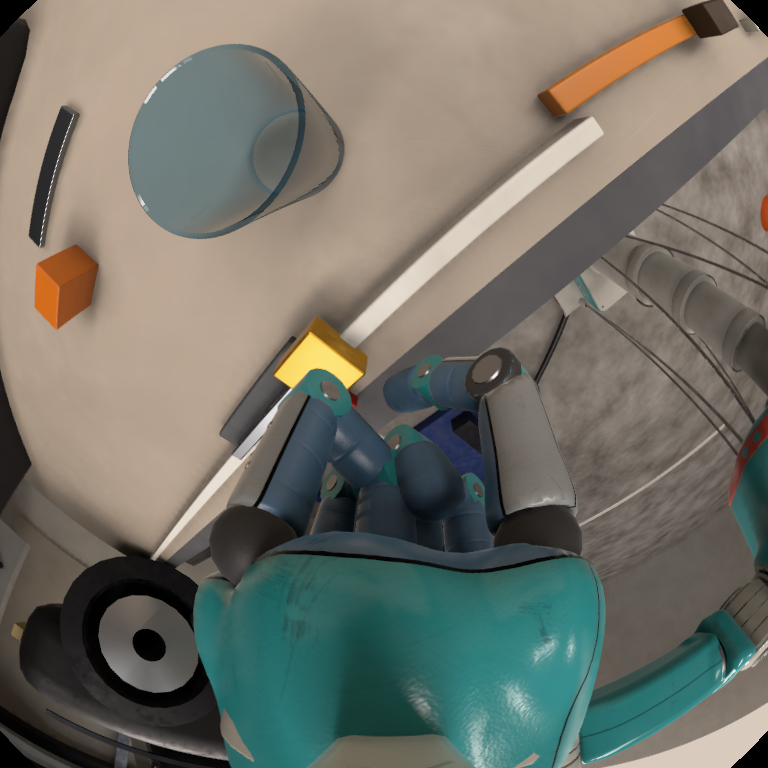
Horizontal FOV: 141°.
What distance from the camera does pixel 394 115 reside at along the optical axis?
0.423ft

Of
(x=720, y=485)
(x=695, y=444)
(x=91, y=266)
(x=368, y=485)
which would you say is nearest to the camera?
(x=368, y=485)

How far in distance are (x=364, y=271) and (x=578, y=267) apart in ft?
0.48

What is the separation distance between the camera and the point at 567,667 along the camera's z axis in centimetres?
2.3

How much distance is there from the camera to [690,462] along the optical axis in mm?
1870

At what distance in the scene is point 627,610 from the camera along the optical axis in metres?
3.32

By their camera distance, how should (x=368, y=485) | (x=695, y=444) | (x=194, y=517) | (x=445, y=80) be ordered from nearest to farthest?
1. (x=368, y=485)
2. (x=445, y=80)
3. (x=194, y=517)
4. (x=695, y=444)

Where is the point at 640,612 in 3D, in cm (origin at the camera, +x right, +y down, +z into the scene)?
(455.6, 405.8, 309.4)

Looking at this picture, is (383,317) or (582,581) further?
(383,317)

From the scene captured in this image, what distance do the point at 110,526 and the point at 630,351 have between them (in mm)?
2248

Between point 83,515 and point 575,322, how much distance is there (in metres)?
2.04

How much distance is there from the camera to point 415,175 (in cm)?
15.1

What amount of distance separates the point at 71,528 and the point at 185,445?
157.12 inches

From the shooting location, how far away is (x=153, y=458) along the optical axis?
332 millimetres

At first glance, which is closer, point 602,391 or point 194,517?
point 194,517

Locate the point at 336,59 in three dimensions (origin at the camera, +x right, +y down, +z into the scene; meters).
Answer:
(-0.027, -0.183, 0.106)

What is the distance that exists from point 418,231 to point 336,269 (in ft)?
0.19

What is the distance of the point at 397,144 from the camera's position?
140 millimetres

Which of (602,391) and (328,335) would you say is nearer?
(328,335)

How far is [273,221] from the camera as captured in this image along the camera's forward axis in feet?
0.55

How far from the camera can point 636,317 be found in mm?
1138

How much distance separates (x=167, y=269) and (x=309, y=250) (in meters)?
0.12

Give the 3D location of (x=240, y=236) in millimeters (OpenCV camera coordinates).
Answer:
(-94, -97, 174)
